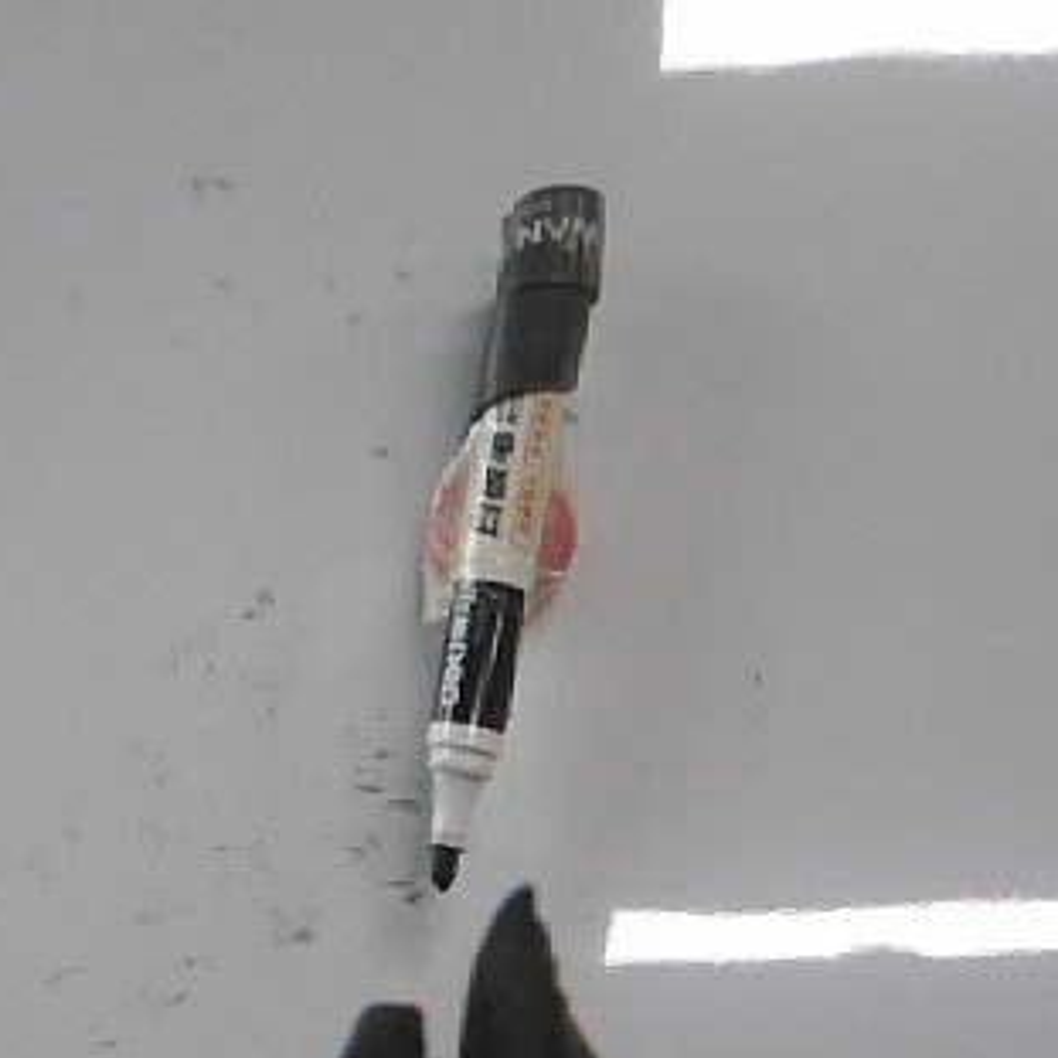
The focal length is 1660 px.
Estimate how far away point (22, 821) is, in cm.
33.8
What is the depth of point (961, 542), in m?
0.34
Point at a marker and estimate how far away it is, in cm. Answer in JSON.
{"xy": [556, 222], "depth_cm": 32.7}
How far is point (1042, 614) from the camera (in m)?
0.34
